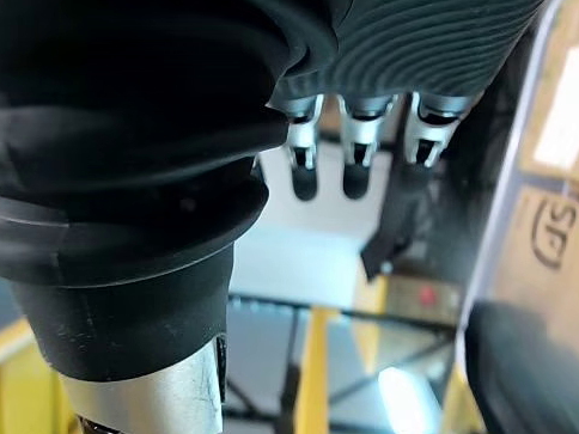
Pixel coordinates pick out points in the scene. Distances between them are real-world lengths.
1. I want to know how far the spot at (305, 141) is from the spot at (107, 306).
Roughly 10.1 centimeters
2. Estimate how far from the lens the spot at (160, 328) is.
Roughly 7.2 centimeters
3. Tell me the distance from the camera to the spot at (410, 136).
Roughly 14.1 centimeters
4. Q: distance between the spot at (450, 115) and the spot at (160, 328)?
Roughly 10.5 centimeters
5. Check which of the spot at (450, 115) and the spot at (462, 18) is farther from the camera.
The spot at (450, 115)
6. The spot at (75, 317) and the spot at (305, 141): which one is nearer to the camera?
The spot at (75, 317)
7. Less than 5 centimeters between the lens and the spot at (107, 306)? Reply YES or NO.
NO
